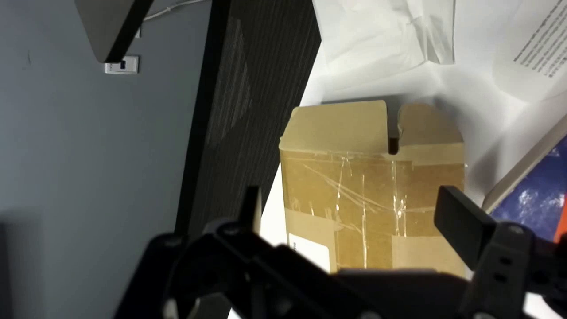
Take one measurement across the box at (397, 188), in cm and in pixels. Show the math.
Actual size ≈ 13.7 cm
Opposite edges: (283, 192), (463, 187)
Size in pixels = √((463 - 283)² + (192 - 187)²) = 180 px
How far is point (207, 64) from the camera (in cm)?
149.2
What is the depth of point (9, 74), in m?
0.996
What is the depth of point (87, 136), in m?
1.257
